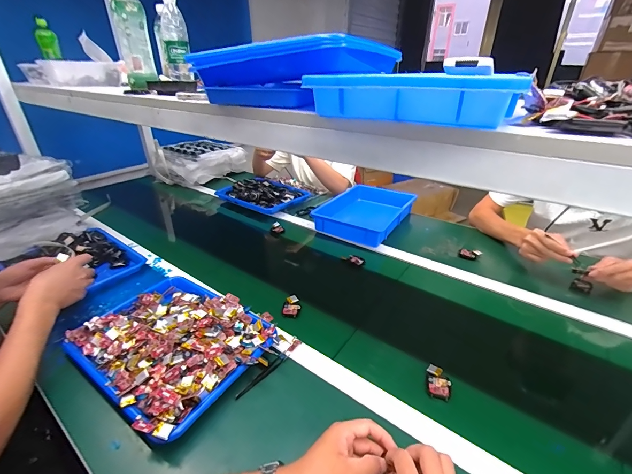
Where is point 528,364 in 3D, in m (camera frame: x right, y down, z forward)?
(0.644, 0.387, 0.940)

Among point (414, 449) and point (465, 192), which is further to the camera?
point (465, 192)

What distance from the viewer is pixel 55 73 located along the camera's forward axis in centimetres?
83.1

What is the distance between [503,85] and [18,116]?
1373mm

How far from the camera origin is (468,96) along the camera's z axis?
0.277 meters

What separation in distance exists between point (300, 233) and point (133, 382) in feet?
2.719

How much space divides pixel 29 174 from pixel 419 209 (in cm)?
227.0

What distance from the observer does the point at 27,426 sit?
1.872 ft

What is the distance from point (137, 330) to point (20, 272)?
0.278 m

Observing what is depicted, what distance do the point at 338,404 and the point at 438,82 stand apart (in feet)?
1.632

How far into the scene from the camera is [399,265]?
82.7 cm

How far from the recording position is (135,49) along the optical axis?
0.641m

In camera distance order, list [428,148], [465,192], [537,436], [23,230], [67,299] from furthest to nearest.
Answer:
[465,192] > [23,230] > [67,299] > [537,436] > [428,148]

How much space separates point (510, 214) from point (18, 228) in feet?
8.366

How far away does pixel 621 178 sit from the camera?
249mm

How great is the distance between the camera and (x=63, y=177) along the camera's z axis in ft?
2.819

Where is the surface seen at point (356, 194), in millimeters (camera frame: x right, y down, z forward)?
(152, -160, 1164)

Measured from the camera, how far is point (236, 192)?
3.903 feet

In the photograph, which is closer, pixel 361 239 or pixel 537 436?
pixel 537 436

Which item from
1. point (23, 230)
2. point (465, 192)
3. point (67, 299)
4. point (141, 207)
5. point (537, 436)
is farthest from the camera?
point (465, 192)

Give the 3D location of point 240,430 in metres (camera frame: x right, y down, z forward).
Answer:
(-0.118, 0.304, 0.486)

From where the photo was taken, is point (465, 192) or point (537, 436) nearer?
point (537, 436)

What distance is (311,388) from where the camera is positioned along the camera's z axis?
53.8 centimetres
